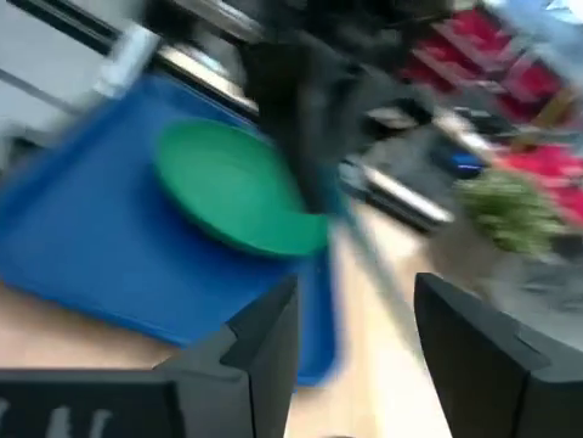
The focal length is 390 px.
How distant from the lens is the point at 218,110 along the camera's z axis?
66.3 cm

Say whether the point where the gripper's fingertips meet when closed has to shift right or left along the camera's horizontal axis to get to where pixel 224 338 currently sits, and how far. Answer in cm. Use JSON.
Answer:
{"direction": "left", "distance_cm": 3.0}

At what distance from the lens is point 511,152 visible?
2770 mm

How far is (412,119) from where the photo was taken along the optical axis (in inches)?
10.02

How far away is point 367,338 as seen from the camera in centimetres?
48.4

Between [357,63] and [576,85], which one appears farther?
[576,85]

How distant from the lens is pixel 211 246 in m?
0.454

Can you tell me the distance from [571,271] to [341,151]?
3960 millimetres

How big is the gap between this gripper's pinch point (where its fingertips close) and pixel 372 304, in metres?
0.456

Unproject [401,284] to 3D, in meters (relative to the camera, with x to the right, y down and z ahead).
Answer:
(0.176, 0.104, 0.618)

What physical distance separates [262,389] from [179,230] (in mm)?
400

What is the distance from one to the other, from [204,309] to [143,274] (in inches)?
2.60

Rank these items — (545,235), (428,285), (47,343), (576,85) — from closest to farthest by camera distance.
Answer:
(428,285) < (47,343) < (545,235) < (576,85)

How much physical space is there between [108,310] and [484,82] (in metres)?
4.802

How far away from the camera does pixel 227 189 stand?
1.757ft

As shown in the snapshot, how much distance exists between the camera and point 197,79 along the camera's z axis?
72.1 cm

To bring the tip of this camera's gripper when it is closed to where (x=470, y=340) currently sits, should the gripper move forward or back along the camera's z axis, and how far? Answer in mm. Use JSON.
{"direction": "back", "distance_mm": 37}

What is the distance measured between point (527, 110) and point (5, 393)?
16.880ft

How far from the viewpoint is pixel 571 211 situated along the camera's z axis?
8.987 ft

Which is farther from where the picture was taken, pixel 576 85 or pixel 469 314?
pixel 576 85

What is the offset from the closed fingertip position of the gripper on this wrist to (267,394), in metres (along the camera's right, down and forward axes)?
(-0.022, 0.011, -0.040)

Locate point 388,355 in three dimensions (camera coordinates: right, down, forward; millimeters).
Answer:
(121, 171, 482)

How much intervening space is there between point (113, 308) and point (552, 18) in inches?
203.31

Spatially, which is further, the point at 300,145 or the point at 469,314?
the point at 300,145

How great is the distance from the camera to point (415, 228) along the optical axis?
791 millimetres

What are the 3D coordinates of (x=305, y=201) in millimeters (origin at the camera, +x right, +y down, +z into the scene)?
(7, -8, 188)

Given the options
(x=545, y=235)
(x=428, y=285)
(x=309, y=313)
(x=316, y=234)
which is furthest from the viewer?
(x=545, y=235)
